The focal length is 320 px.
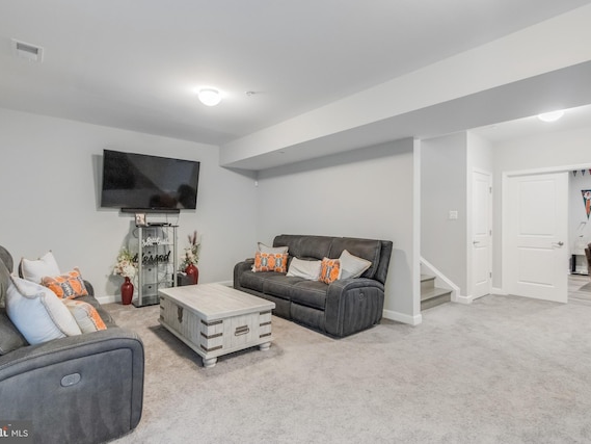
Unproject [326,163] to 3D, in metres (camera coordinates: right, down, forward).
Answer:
(0.47, -0.88, 4.90)

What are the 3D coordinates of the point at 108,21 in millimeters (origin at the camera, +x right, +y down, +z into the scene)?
(-1267, -1358, 2184)

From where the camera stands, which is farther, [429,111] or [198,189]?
[198,189]

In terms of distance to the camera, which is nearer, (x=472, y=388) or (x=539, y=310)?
(x=472, y=388)

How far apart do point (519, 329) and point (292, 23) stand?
390 cm

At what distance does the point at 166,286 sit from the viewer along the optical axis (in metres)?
5.00

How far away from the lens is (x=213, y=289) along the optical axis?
11.7 ft

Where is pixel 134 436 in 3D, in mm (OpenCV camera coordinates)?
(-892, 1185, 1786)

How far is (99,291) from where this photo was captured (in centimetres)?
460

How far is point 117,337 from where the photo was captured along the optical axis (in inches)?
67.9

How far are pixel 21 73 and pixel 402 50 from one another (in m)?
3.37

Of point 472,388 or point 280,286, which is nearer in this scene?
point 472,388

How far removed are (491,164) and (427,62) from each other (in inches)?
147

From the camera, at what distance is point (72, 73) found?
9.62 ft

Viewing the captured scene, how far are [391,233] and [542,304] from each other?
9.15 feet

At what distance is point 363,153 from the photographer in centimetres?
437

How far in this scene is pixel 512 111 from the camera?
288 cm

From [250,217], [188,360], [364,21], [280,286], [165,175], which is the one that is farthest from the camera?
[250,217]

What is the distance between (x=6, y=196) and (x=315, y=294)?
3.92 meters

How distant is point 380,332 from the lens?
3521 mm

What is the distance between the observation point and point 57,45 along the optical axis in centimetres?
248

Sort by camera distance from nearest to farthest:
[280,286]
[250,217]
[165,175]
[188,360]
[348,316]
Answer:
1. [188,360]
2. [348,316]
3. [280,286]
4. [165,175]
5. [250,217]

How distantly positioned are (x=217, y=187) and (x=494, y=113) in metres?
4.29
